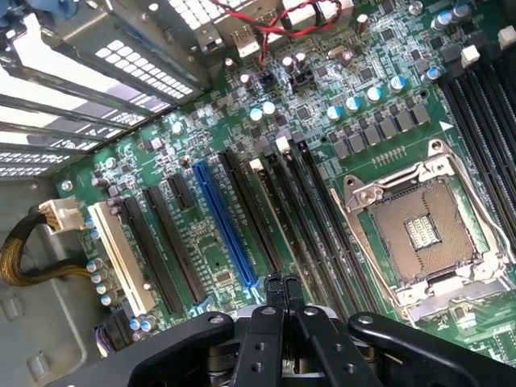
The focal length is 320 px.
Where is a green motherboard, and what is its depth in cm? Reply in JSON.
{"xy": [411, 117], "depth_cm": 19.6}
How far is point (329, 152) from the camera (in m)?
0.21
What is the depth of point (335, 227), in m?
0.21
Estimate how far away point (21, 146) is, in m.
0.18
